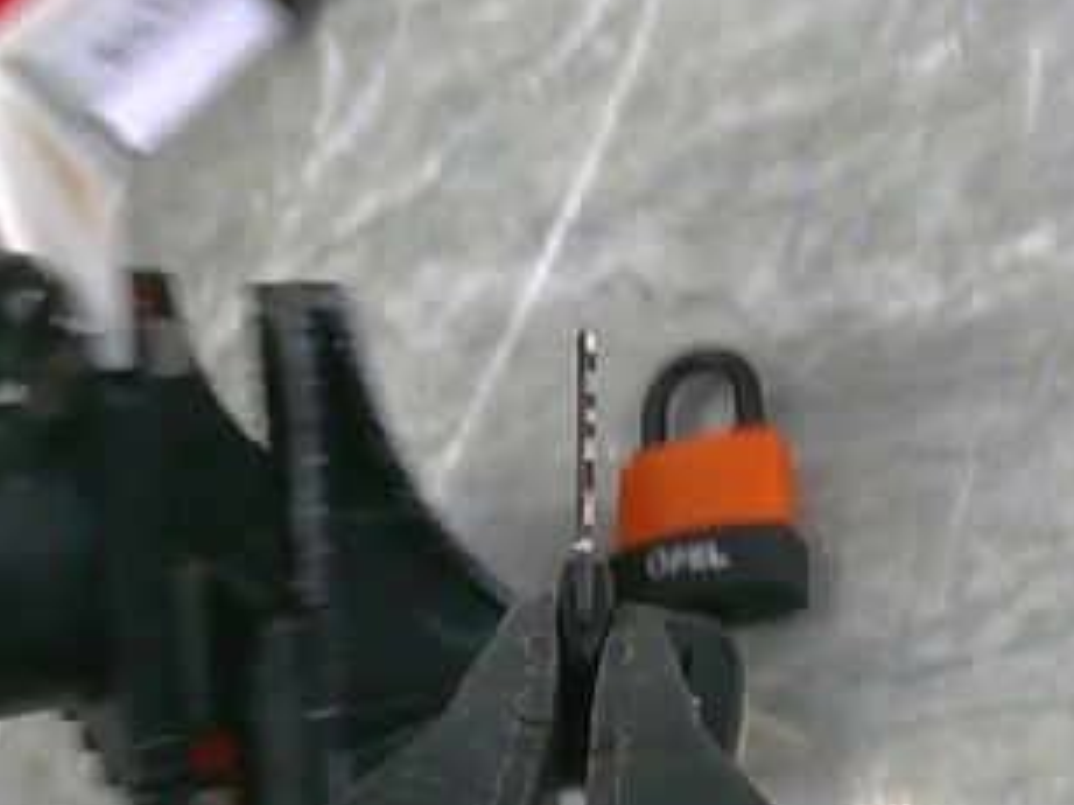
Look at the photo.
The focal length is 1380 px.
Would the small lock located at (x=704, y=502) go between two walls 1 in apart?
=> no
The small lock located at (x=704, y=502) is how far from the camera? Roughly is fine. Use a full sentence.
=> The small lock located at (x=704, y=502) appears at a camera distance of 32 cm.
